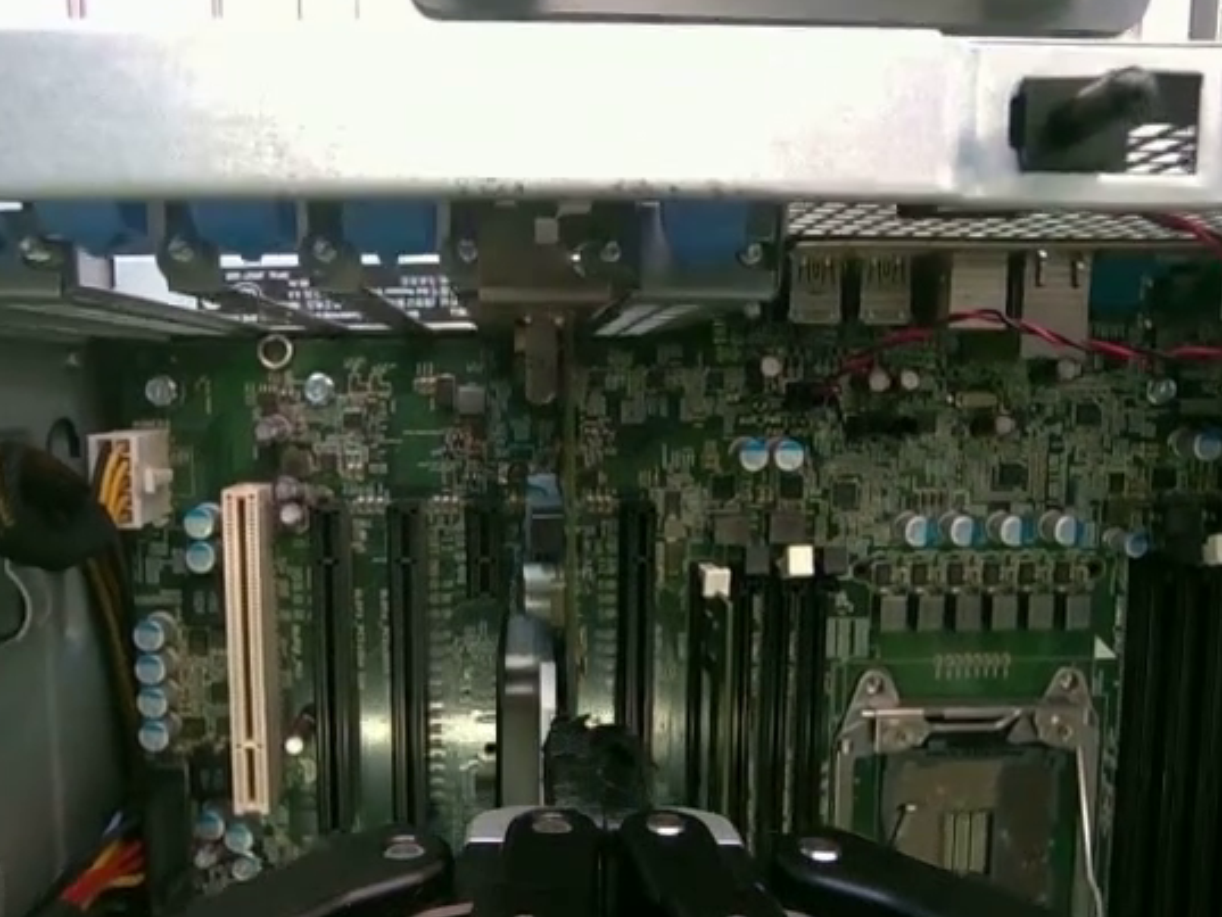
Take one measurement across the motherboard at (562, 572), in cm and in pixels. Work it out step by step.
Physical size ~ 27.4 cm
Edges: (134, 556), (1128, 594)
Size in pixels = sqrt((1128 - 134)**2 + (594 - 556)**2) = 995 px
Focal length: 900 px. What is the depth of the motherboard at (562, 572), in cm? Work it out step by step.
Depth = focal length * physical size / size in pixels = 900 * 27.4 / 995 = 24.8 cm
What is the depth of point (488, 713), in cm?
24.6
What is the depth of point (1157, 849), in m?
0.26
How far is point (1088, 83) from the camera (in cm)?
8.9
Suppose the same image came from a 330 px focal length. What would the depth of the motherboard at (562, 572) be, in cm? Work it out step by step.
Depth = focal length * physical size / size in pixels = 330 * 27.4 / 995 = 9.1 cm
